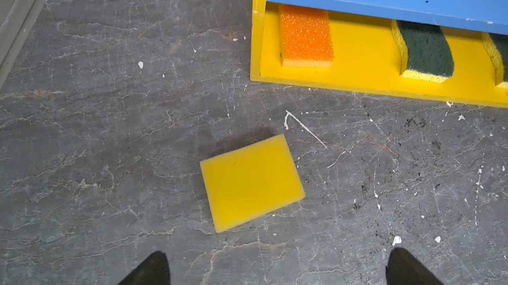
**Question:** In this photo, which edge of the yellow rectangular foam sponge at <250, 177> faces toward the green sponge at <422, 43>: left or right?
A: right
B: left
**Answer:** A: right

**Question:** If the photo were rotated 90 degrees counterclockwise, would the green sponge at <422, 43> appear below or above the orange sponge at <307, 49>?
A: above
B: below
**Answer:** A: above

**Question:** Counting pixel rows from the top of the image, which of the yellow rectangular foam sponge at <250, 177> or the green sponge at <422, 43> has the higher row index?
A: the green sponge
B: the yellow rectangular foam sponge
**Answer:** B: the yellow rectangular foam sponge

